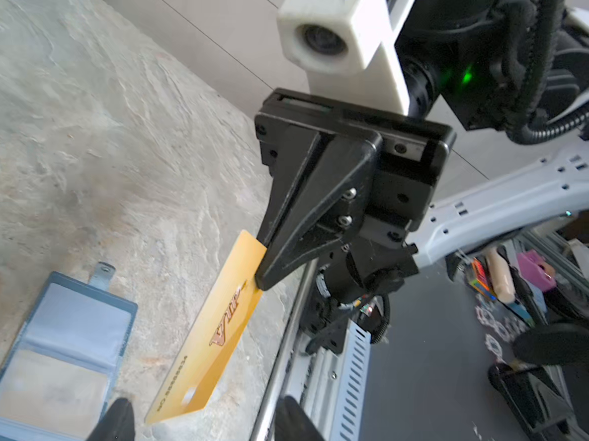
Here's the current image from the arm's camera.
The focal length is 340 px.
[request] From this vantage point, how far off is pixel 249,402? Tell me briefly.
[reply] Around 402 millimetres.
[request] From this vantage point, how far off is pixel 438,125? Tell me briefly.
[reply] Around 190 millimetres.
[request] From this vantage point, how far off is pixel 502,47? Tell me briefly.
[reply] Around 237 millimetres.
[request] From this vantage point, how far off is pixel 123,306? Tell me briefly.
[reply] Around 351 millimetres.
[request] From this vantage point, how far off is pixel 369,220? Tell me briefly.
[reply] Around 220 millimetres.
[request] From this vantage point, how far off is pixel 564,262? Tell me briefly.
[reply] Around 1233 millimetres.
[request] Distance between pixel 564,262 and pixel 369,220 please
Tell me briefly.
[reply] Just about 1242 millimetres.
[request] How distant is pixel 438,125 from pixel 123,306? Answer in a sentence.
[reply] My estimate is 335 millimetres.
